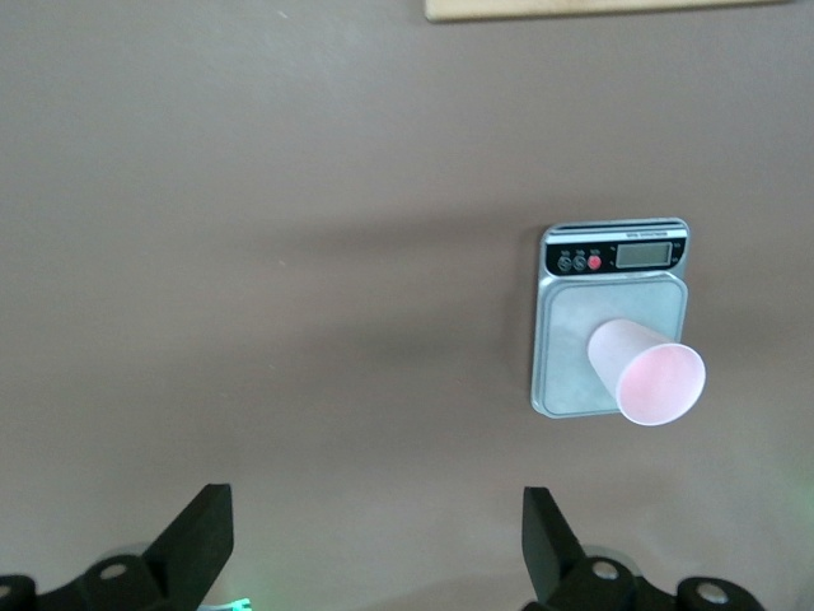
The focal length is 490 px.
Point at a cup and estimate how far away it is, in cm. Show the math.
Pixel: (654, 376)
Opposite edges: (622, 413), (660, 335)
Size in the image = sqrt((660 - 622)^2 + (413 - 335)^2) = 87 px
Real size: about 7.2 cm
Distance from the camera = focal length * real size / size in the image = 490 * 7.2 / 87 = 40.6 cm
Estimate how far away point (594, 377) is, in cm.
49.4
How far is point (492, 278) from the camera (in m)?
0.48
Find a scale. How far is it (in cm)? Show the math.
Pixel: (608, 270)
Opposite edges: (537, 313), (681, 321)
Size in the image = sqrt((681 - 537)^2 + (321 - 313)^2) = 144 px
Real size: about 14.7 cm
Distance from the camera = focal length * real size / size in the image = 490 * 14.7 / 144 = 50.0 cm
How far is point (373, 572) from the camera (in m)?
0.60
